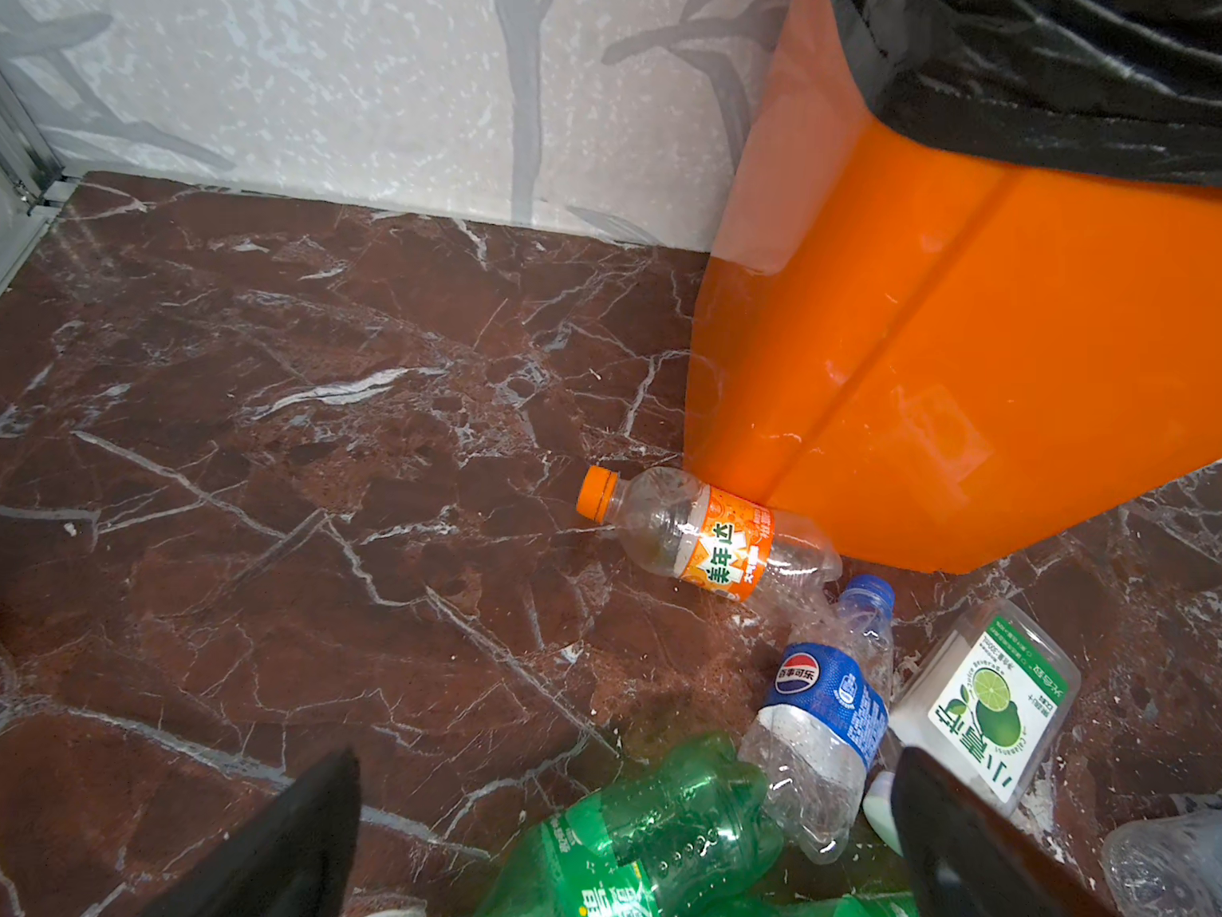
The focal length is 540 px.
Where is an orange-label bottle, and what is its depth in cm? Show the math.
Location: (731, 547)
Edges: (697, 533), (766, 559)
Apparent span = √((766 − 697)² + (559 − 533)²) = 74 px
True span ≈ 4.2 cm
Depth = focal length × true span / apparent span = 540 × 4.2 / 74 = 30.6 cm
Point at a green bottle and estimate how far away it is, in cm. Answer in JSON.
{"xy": [667, 843], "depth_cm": 22.6}
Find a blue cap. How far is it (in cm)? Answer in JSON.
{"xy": [864, 583], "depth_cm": 34.6}
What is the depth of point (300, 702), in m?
0.274
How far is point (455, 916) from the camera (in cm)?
24.6
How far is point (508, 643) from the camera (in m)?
0.309
